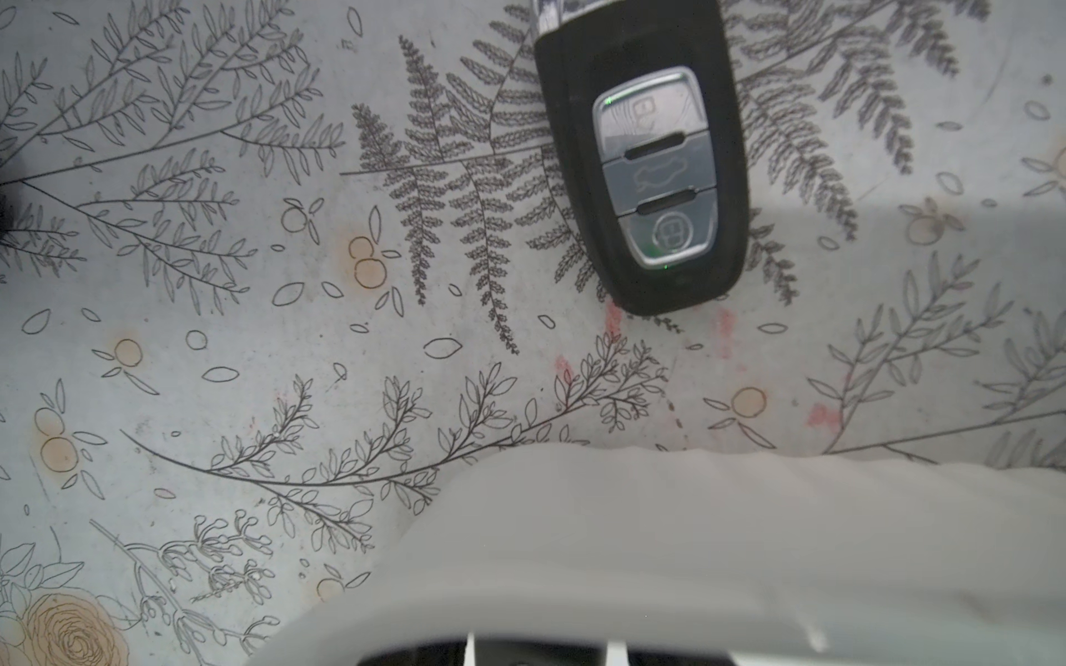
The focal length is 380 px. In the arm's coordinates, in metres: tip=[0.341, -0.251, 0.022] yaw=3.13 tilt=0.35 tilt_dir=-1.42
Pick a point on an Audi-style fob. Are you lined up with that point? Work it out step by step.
Audi-style fob: pixel (647, 168)
Going straight down, the gripper lands at: (542, 516)
Offset right in the picture ≈ 0.024 m
Offset up in the picture ≈ 0.084 m
Picture right, in the arm's axes = (cos(yaw), sin(yaw)) = (cos(3.13), sin(3.13)) = (-1.000, 0.012)
Picture up, in the arm's axes = (-sin(yaw), cos(yaw)) = (-0.012, -1.000)
Move = offset right × picture right + offset up × picture up = 0.024 × (-1.000, 0.012) + 0.084 × (-0.012, -1.000) = (-0.025, -0.084) m
Target = tip + move = (0.341, -0.251) + (-0.025, -0.084) = (0.316, -0.335) m
Length of the move = √((-0.025)² + (-0.084)²) = 0.088 m
Lined up (within 0.02 m)? 0.088 ≥ 0.02, so no
